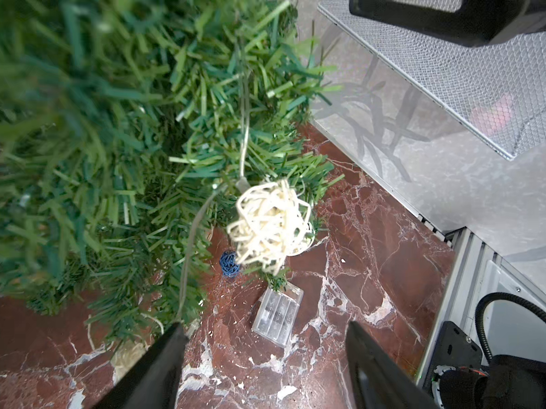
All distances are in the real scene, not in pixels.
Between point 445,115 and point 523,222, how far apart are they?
24.5 cm

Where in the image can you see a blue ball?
[230, 264]

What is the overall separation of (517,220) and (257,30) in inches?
24.01

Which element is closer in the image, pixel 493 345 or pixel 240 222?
pixel 240 222

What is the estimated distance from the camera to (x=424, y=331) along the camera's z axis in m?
0.397

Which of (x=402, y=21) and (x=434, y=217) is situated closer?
(x=402, y=21)

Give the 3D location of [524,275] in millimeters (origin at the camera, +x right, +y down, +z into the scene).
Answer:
(537, 143, 514)

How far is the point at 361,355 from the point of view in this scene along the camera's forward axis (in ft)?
0.268

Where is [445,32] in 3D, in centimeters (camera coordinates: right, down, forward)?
(9.6, -9.0, 13.3)

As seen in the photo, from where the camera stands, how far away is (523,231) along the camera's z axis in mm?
465

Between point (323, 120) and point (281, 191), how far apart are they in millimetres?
558

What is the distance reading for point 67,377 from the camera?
0.250 metres

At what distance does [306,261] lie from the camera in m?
0.390

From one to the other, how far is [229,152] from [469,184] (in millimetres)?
557

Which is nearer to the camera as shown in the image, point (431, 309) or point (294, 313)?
point (294, 313)

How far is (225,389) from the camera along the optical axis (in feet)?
0.943

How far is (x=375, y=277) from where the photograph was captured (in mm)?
414

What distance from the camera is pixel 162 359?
0.072 m
